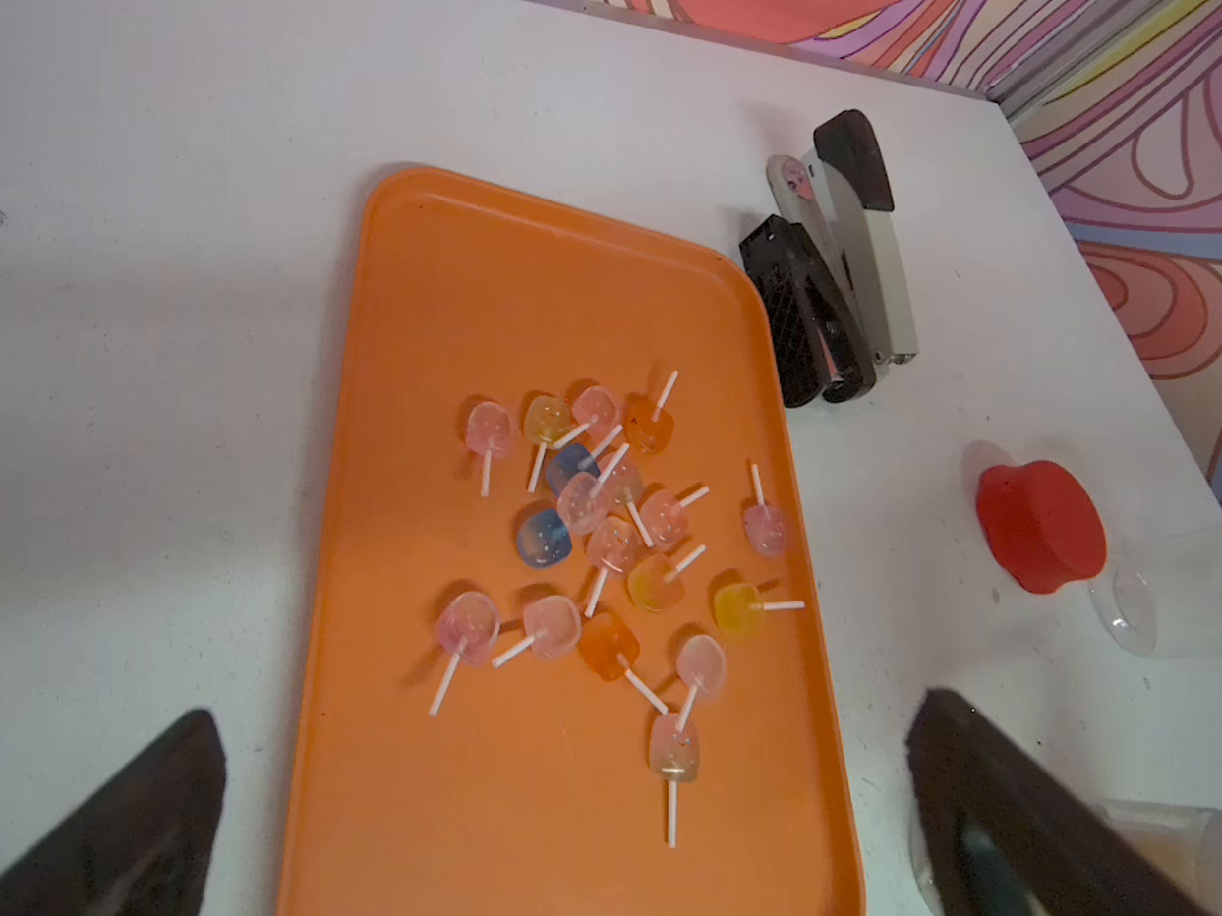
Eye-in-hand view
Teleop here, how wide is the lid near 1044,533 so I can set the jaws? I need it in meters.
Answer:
about 0.070 m
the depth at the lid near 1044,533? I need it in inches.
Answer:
about 14.8 in
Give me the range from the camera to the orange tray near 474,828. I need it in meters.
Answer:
about 0.226 m
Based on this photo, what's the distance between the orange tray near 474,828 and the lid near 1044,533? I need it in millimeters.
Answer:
about 351 mm
